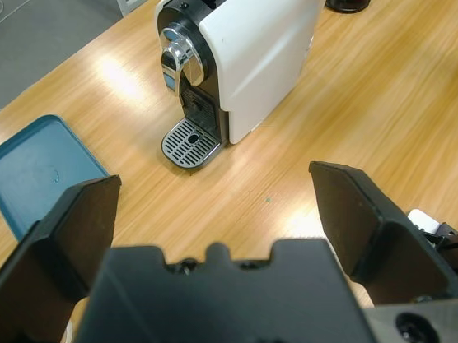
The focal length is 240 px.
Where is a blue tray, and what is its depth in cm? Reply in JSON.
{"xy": [30, 169], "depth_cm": 43.2}
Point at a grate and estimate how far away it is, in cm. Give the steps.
Location: (189, 146)
Opposite edges: (168, 132), (207, 160)
Size in the image = sqrt((207 - 168)**2 + (160 - 132)**2) = 48 px
Real size ~ 8.3 cm
Distance from the camera = focal length * real size / size in the image = 240 * 8.3 / 48 = 41.5 cm
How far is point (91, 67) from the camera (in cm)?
51.0
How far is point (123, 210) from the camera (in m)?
0.398
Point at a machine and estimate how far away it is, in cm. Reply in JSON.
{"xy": [236, 37], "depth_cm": 24.7}
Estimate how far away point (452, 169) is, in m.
0.380
